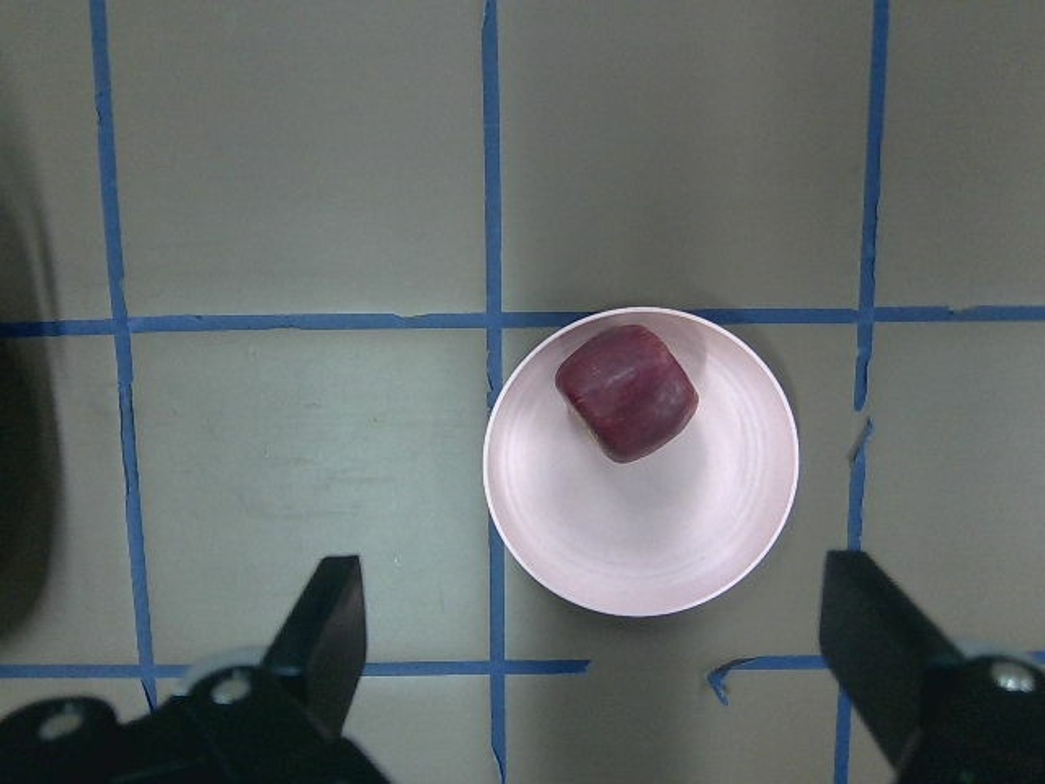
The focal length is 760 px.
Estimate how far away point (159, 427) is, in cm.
49.5
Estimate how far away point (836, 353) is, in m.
0.493
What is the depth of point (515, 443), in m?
0.491
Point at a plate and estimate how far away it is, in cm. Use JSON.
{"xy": [655, 534], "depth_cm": 50.5}
